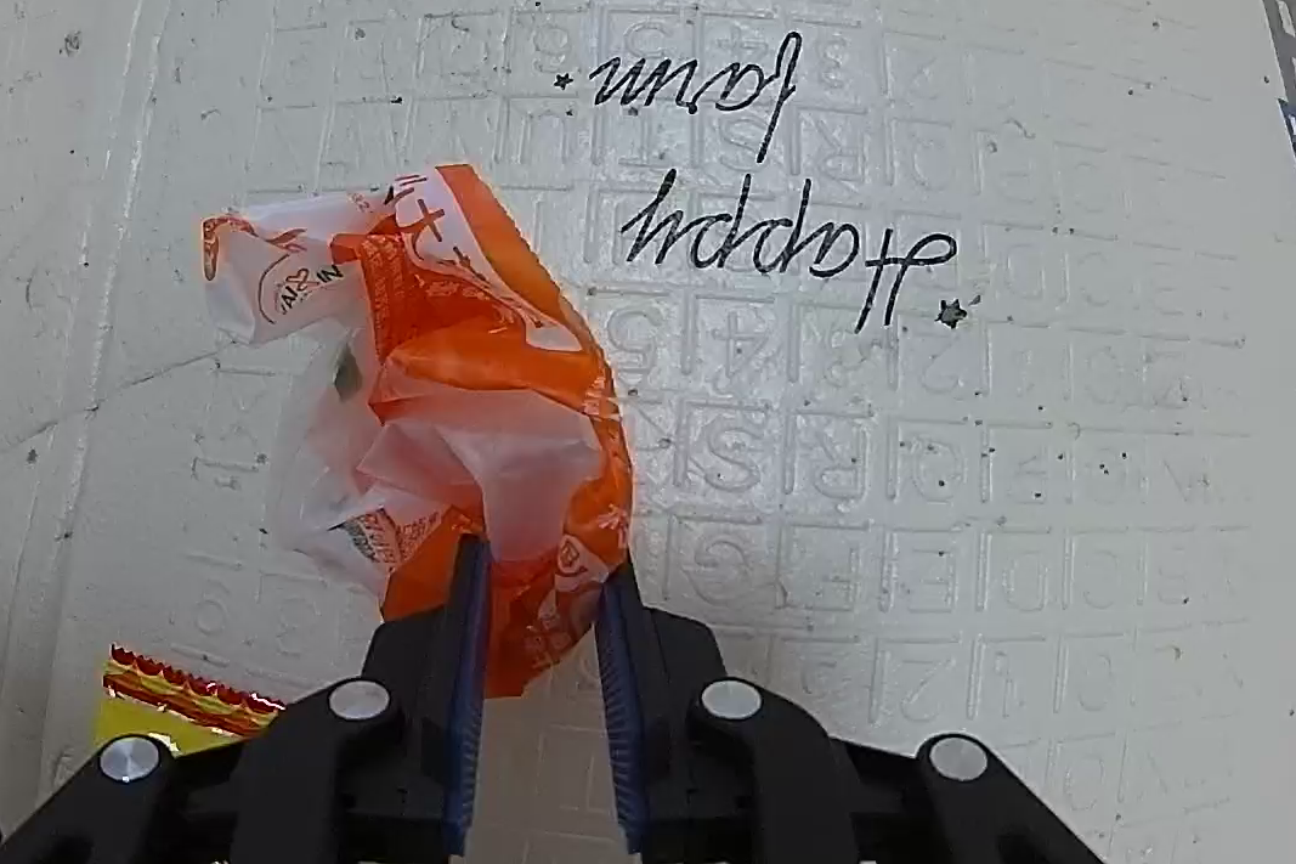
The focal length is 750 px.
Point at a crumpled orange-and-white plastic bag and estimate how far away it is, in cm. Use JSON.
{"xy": [456, 416], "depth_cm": 11.8}
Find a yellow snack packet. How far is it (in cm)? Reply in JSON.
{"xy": [181, 701], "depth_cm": 14.9}
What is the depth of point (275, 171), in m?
0.199
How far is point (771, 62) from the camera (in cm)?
17.5
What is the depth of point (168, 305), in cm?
19.2
